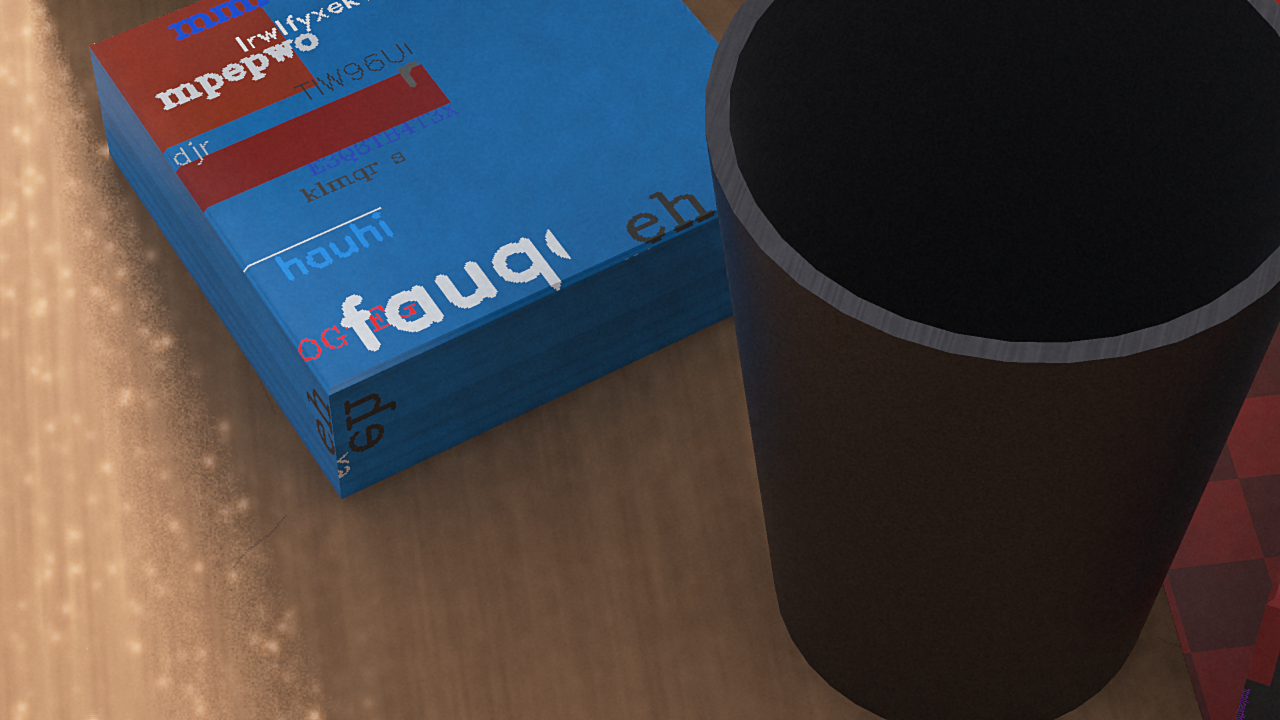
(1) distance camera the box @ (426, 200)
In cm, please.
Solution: Roughly 48.1 centimeters
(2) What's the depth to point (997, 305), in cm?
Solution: Roughly 46.4 centimeters
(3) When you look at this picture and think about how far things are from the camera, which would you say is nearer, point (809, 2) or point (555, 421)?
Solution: Point (809, 2)
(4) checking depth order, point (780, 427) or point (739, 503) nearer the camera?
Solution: Point (780, 427)
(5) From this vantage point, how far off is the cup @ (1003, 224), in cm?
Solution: Roughly 45.4 centimeters
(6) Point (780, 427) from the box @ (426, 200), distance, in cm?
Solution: Roughly 9.1 centimeters
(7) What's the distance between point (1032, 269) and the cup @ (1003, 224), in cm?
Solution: Roughly 0.9 centimeters
